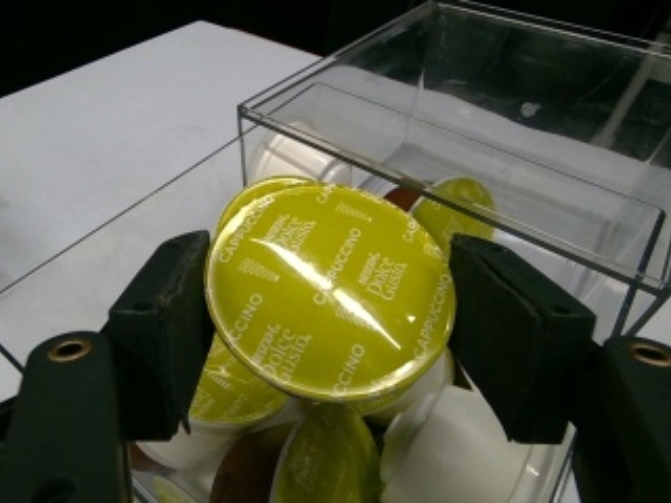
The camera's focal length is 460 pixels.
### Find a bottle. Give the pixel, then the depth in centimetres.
Not visible.

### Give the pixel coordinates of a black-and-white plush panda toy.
Not in the image.

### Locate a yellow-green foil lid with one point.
(330, 298)

